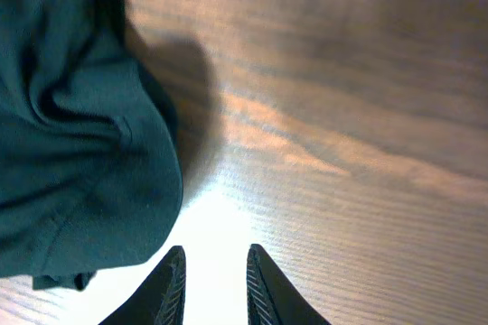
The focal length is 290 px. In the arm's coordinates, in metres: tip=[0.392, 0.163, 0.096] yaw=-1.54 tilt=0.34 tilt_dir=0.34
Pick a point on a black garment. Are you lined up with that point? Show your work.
Black garment: at (57, 183)
Going straight down, the gripper lands at: (233, 196)
Offset right in the image ≈ -0.103 m
Offset up in the image ≈ 0.013 m
Image right, in the arm's axes = (cos(yaw), sin(yaw)) = (cos(-1.54), sin(-1.54)) = (0.031, -1.000)
Image up, in the arm's axes = (-sin(yaw), cos(yaw)) = (1.000, 0.031)
Move = offset right × image right + offset up × image up = -0.103 × (0.031, -1.000) + 0.013 × (1.000, 0.031) = (0.010, 0.103) m
Target = tip + move = (0.392, 0.163) + (0.010, 0.103) = (0.402, 0.266) m
Distance to move = √(0.010² + 0.103²) = 0.103 m
Lined up (within 0.02 m)? 0.103 ≥ 0.02, so no
